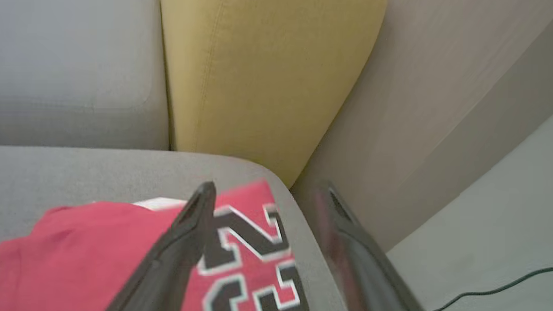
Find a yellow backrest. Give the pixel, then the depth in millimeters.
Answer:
(262,65), 386 millimeters

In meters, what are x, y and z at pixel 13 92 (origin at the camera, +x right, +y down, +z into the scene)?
(-0.400, -0.097, 0.355)

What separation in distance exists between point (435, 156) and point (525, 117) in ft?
0.369

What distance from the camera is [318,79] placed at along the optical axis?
17.16 inches

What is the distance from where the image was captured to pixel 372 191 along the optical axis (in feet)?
1.560

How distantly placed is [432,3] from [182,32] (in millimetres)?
406

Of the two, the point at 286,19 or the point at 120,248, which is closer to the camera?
the point at 120,248

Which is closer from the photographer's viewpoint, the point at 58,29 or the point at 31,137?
the point at 31,137

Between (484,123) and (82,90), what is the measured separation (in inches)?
24.04

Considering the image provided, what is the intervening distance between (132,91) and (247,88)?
0.230 metres

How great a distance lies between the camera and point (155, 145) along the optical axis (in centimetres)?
50.0

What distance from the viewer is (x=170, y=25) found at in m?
0.594

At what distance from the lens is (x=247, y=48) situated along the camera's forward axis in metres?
0.363

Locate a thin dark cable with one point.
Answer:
(509, 285)

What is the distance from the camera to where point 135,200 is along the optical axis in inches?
10.41

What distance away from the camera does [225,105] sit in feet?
1.378

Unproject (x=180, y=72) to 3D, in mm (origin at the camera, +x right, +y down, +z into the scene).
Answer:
(-176, -153, 463)

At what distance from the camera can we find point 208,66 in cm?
38.3

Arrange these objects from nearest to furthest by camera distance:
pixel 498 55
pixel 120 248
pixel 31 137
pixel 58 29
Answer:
pixel 120 248, pixel 498 55, pixel 31 137, pixel 58 29
